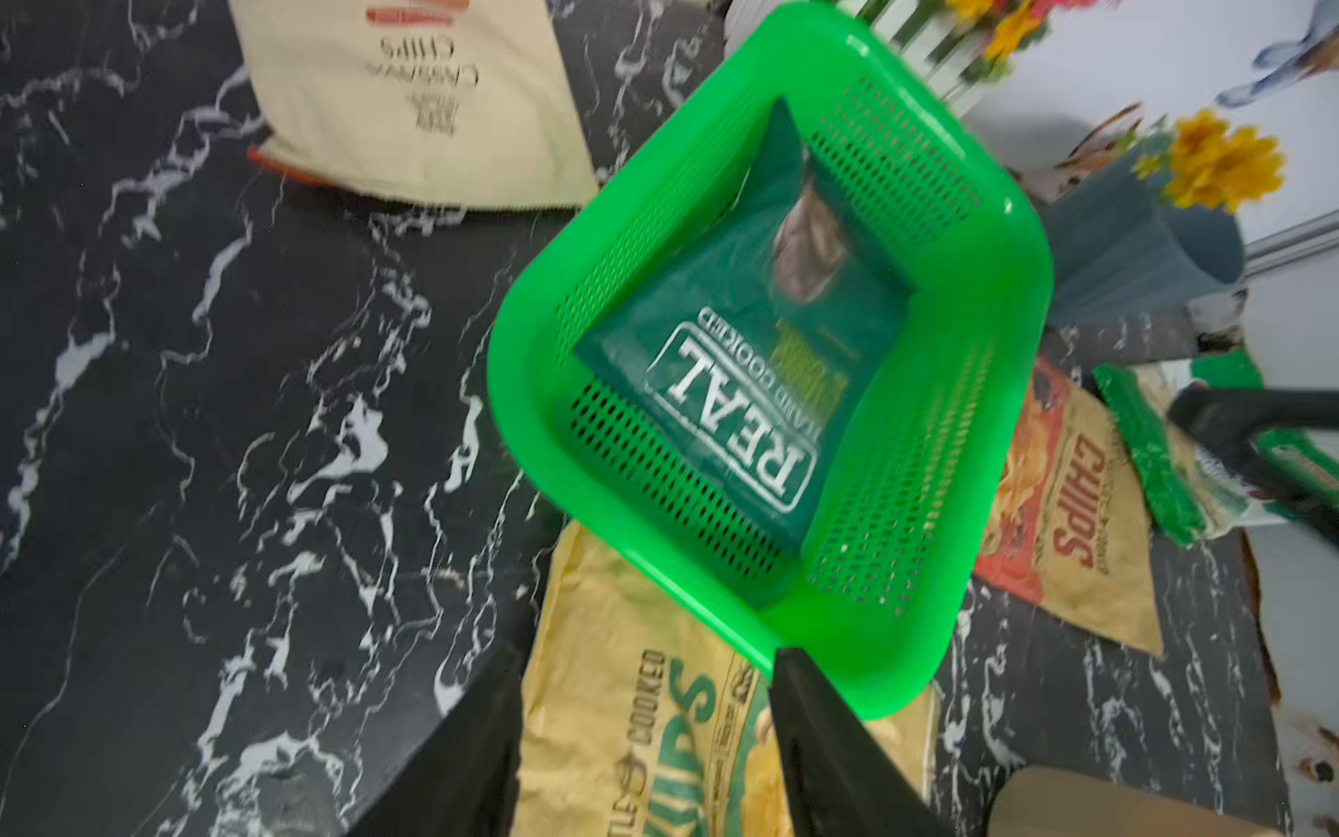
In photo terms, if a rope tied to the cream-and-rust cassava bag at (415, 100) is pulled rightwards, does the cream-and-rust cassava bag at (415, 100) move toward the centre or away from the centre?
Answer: toward the centre
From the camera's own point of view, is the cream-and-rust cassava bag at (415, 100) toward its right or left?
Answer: left
